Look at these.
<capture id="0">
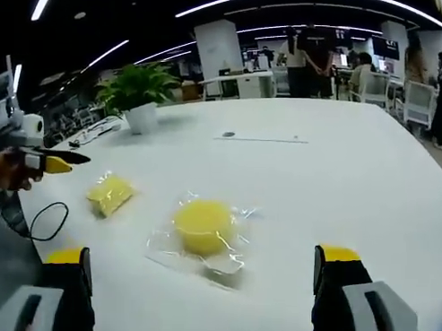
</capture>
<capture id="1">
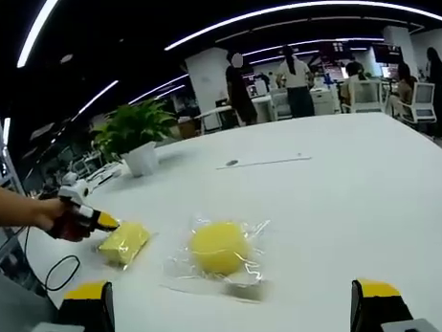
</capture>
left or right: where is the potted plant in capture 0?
left
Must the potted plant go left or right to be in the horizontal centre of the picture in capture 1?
right
